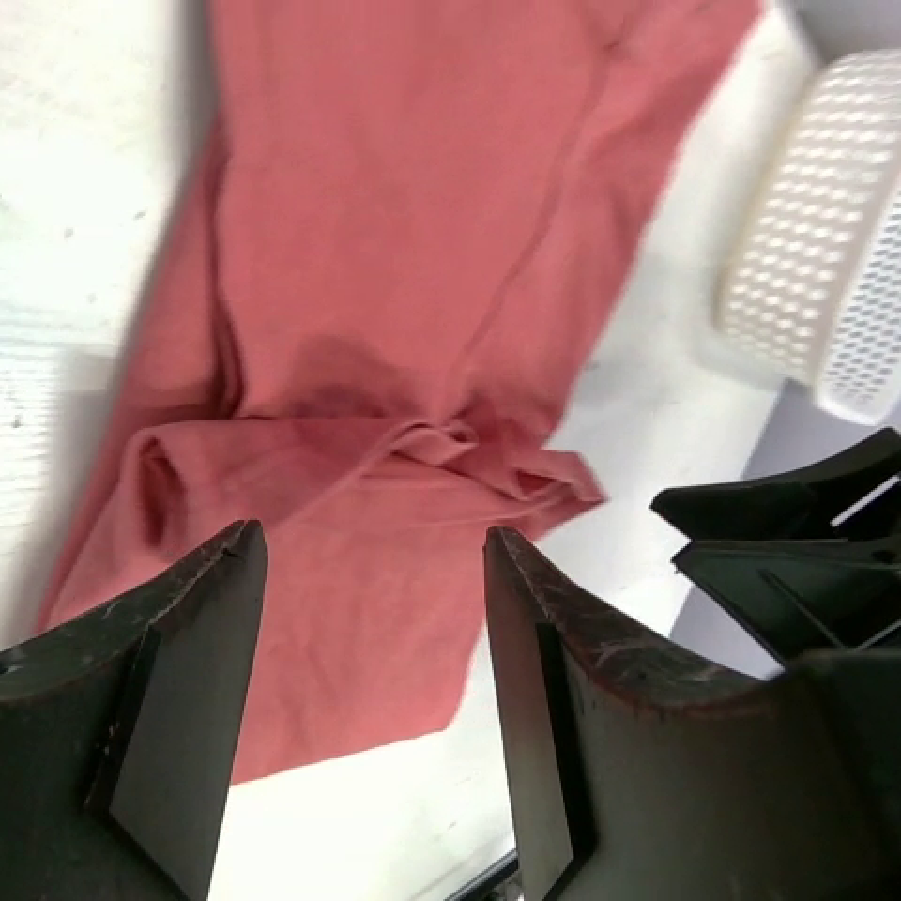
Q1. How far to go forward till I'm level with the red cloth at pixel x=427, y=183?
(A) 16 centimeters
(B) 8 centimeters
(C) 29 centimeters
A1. (A)

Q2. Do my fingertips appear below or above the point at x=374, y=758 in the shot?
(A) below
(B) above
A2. (B)

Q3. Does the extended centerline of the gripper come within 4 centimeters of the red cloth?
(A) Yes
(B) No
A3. (A)

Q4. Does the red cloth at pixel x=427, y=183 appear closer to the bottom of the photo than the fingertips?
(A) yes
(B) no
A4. (B)

